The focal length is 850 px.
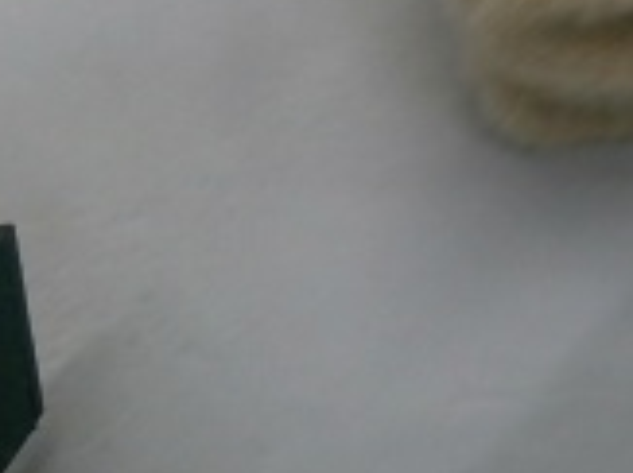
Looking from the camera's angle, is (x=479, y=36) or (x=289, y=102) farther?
(x=289, y=102)

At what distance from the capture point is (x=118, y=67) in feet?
0.429

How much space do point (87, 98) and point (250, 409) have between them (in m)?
0.054

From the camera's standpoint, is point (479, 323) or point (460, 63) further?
point (460, 63)

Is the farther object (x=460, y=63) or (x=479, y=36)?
(x=460, y=63)

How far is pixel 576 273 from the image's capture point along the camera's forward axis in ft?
0.375

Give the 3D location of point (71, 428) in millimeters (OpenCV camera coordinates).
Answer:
(-30, 24, 105)

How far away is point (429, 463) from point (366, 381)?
0.013 meters

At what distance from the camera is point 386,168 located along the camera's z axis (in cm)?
12.2

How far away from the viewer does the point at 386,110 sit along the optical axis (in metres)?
0.127

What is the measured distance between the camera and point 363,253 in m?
0.116

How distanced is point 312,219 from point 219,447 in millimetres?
34

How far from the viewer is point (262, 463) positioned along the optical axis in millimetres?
103

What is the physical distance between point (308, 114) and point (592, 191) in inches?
1.70

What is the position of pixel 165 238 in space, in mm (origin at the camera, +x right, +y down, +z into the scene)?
(-20, 0, 118)

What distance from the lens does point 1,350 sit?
0.084 metres

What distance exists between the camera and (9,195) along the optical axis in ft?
0.396

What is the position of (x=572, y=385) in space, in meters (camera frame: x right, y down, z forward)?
(0.033, 0.019, 0.107)

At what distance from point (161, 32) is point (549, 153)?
62 mm

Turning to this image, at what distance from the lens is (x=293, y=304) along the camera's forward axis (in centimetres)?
11.3

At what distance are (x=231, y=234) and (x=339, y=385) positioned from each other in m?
0.026
